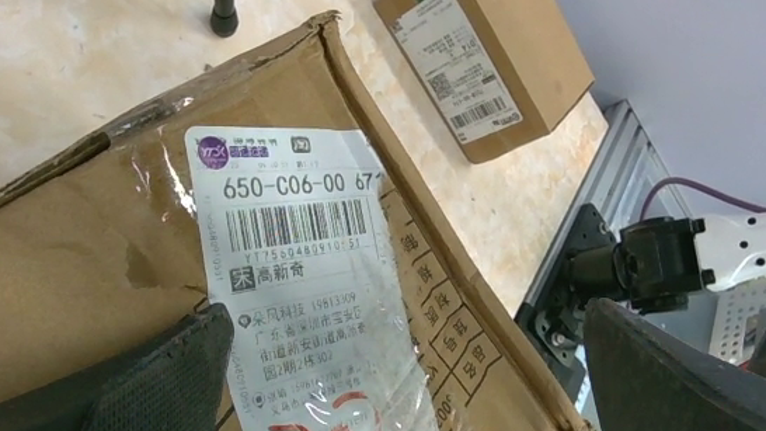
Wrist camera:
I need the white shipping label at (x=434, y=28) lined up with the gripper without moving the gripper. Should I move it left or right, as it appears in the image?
left
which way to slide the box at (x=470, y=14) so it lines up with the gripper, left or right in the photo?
left
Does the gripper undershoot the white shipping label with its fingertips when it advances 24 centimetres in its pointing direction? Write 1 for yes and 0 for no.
1
